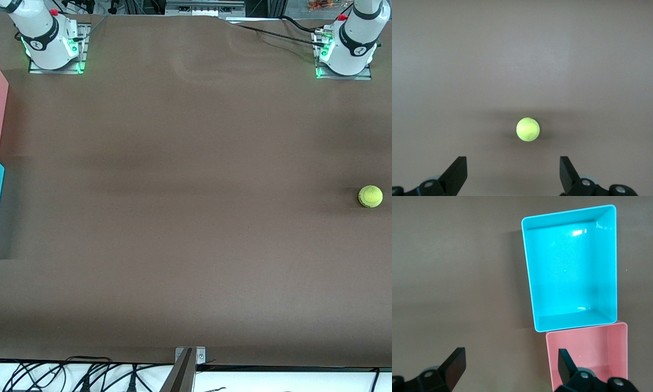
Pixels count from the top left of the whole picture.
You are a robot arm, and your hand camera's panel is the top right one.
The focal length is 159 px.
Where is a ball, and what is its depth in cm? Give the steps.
Pixel: (527, 129)
Edges: (528, 117), (528, 141)
Size in the image = 141 - 117 = 24 px
Actual size ~ 6.5 cm
Distance = focal length * actual size / size in the image = 159 * 6.5 / 24 = 43.1 cm
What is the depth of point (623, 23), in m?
0.426
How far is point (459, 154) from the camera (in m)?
0.504
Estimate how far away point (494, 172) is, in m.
0.502
